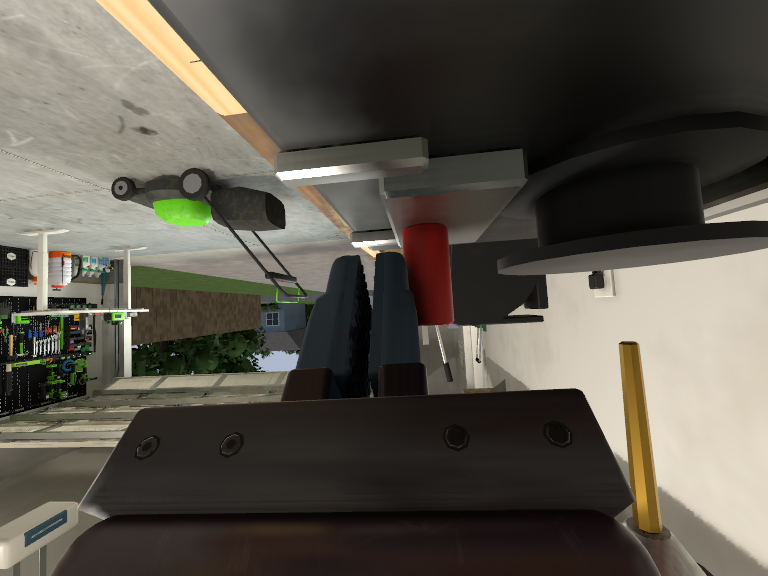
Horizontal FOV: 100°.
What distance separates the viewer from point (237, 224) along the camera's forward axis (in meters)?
2.485

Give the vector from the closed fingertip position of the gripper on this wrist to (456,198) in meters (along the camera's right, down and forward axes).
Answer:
(0.025, -0.027, -0.038)

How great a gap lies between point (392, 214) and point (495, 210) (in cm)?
3.5

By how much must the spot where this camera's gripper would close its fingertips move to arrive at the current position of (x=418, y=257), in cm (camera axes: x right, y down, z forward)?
(1.6, -1.2, -1.3)

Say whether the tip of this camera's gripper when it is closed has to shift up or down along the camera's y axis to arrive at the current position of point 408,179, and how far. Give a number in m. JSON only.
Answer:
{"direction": "up", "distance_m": 0.031}

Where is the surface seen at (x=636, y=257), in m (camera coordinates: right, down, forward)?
(0.082, -0.010, 0.104)

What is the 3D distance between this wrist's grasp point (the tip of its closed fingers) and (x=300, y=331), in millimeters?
36302

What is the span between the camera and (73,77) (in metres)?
1.435

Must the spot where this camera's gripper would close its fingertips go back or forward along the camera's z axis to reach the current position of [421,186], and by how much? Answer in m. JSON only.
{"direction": "back", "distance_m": 0.043}

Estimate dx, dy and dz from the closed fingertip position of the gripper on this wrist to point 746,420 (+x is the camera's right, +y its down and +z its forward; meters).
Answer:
(0.559, 0.202, 0.360)

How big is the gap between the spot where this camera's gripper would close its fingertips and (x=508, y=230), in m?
0.108

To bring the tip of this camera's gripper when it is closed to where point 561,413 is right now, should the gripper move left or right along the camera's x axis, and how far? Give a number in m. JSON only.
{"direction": "right", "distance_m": 0.037}

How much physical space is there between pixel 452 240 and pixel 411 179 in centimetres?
7.2

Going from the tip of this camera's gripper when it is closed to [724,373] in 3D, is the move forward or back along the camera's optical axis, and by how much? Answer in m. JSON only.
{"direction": "forward", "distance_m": 0.391}

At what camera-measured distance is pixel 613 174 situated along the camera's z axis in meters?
0.097

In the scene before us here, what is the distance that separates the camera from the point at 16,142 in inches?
75.18

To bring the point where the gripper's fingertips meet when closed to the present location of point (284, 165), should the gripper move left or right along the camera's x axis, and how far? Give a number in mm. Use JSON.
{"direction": "left", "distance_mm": 22}

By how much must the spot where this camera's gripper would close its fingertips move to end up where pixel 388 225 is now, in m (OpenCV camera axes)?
(0.006, -0.034, 0.036)

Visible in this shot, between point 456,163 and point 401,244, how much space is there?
2.86 inches

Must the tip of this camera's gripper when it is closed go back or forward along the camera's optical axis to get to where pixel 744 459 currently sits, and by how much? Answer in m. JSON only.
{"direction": "forward", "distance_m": 0.367}
